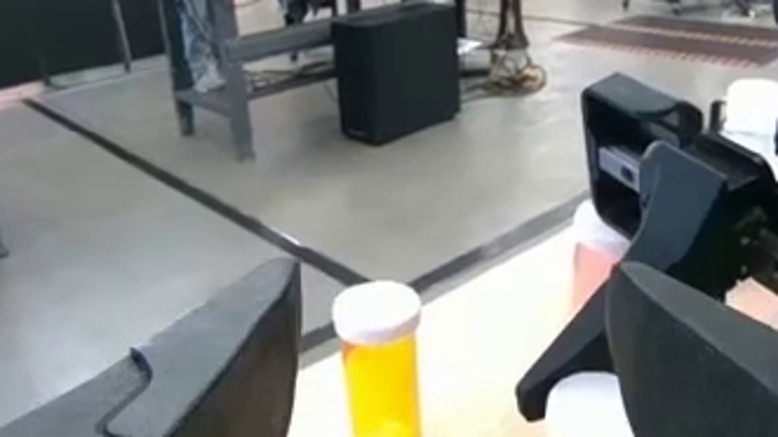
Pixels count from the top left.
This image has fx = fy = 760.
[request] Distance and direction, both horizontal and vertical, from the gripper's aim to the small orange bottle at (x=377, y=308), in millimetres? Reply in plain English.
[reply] 17 mm left and 62 mm down to line up with the small orange bottle at (x=377, y=308).
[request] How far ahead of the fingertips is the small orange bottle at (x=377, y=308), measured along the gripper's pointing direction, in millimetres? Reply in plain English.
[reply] That'd be 102 mm.
